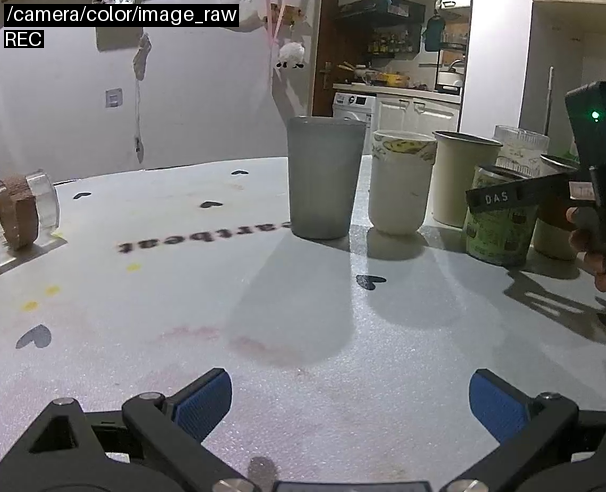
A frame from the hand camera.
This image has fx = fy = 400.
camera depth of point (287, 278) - 31.0 cm.
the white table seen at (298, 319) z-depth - 25.9 cm.
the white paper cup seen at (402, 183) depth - 37.3 cm.
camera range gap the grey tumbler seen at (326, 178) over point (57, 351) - 14.7 cm.
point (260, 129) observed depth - 131.4 cm.
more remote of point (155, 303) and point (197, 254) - Point (197, 254).
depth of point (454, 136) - 46.0 cm.
